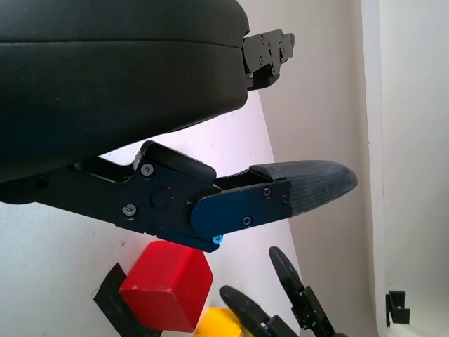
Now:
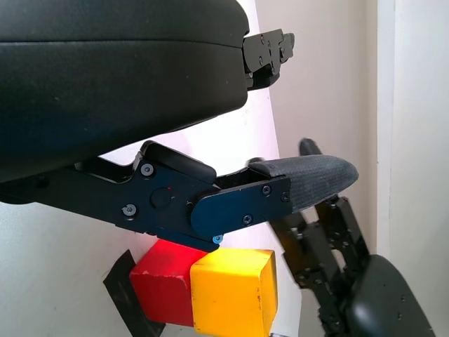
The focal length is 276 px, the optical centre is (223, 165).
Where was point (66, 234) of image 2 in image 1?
[48, 259]
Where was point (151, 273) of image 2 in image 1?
[140, 288]
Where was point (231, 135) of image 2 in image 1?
[220, 129]
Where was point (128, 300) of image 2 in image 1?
[122, 312]
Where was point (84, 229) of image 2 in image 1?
[68, 251]
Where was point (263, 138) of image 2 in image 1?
[256, 127]
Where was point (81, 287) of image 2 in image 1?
[70, 308]
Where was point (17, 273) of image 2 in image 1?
out of view
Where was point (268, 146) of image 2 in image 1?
[262, 134]
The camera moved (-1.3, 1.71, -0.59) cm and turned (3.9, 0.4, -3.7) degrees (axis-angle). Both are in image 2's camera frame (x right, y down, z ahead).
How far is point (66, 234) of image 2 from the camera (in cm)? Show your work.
Same point in image 1: (48, 259)
Lens distortion: small
Without the rotation = (48, 259) rotated by (-3.9, -0.4, 3.7) degrees = (34, 269)
Disparity in y = 269 - 234 = 35 px
Pixels from centre = 269 - 165 = 104 px
Depth = (focal length × move down - pixels from centre × move ahead) / disparity = (276 × 1.71 - 104 × (-0.59)) / 35 = (471.96 - (-61.36)) / 35 = 533.32 / 35 = 15.2 cm
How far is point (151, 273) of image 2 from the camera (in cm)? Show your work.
Same point in image 1: (140, 288)
Lens distortion: small
Without the rotation = (140, 288) rotated by (-3.9, -0.4, 3.7) degrees = (126, 306)
Disparity in y = 306 - 273 = 33 px
Pixels from centre = 306 - 165 = 141 px
Depth = (focal length × move down - pixels from centre × move ahead) / disparity = (276 × 1.71 - 141 × (-0.59)) / 33 = (471.96 - (-83.19)) / 33 = 555.15 / 33 = 16.8 cm
